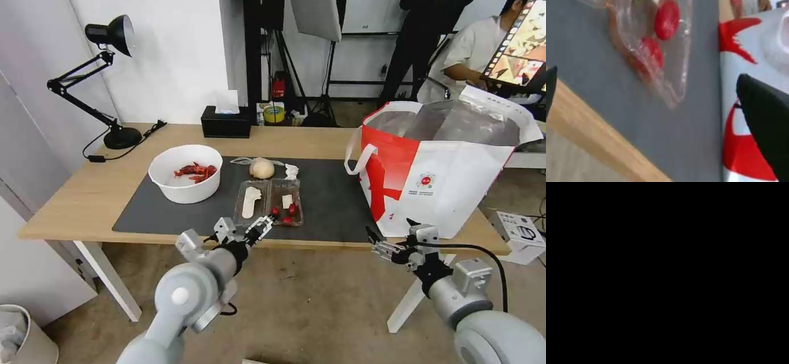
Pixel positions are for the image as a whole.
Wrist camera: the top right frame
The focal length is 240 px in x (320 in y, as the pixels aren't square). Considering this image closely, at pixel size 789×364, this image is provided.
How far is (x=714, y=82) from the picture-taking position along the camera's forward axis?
1.450 feet

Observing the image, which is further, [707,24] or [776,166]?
[707,24]

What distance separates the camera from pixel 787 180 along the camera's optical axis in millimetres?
100

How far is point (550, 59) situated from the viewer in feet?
0.431

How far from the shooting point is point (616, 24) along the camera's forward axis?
0.638 feet

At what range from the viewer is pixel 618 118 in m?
0.183

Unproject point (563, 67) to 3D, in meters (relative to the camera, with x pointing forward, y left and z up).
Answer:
(0.140, 0.065, 0.011)

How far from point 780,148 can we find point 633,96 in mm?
129

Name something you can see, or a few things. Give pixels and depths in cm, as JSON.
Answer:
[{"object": "mat", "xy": [565, 42], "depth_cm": 14.4}]

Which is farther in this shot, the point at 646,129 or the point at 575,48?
the point at 646,129

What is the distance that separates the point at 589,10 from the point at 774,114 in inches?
5.12

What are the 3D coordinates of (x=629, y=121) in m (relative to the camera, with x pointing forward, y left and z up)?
(0.197, 0.032, -0.019)

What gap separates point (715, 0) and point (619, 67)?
405 millimetres

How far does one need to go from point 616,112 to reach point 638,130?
33mm

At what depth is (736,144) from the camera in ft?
1.350

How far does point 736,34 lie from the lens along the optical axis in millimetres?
490

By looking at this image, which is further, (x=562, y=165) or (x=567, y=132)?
(x=562, y=165)

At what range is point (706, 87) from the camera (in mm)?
398
